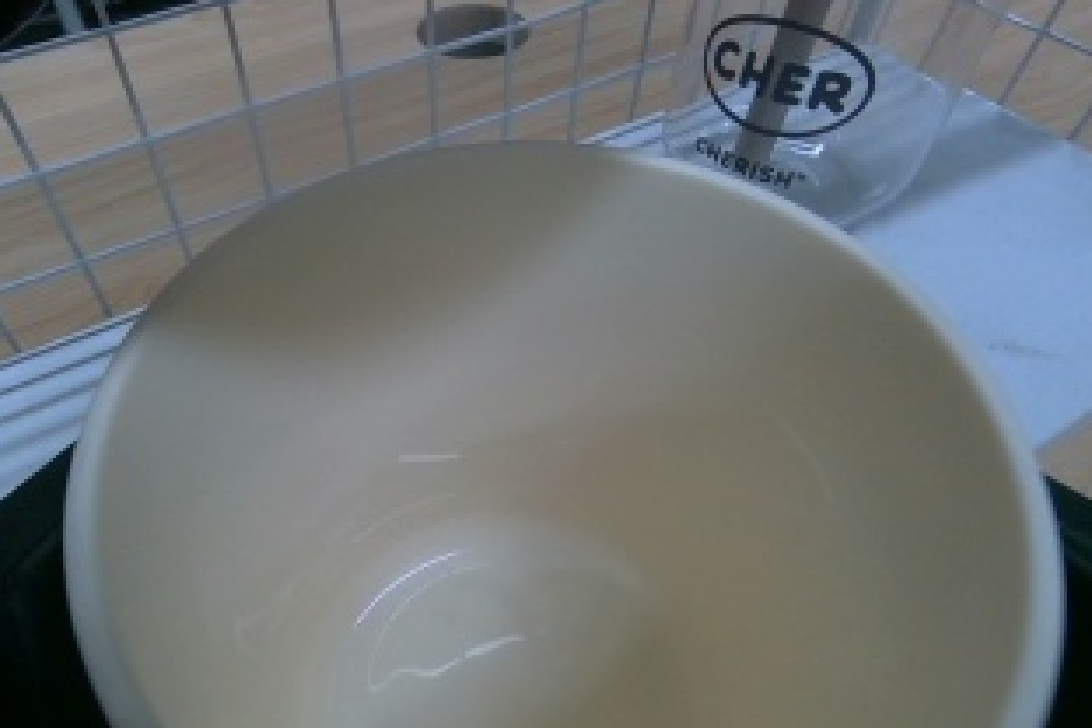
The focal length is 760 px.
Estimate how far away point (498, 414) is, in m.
0.114
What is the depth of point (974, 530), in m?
0.070
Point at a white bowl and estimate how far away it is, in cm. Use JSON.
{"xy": [561, 530], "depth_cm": 12.3}
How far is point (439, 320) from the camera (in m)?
0.102
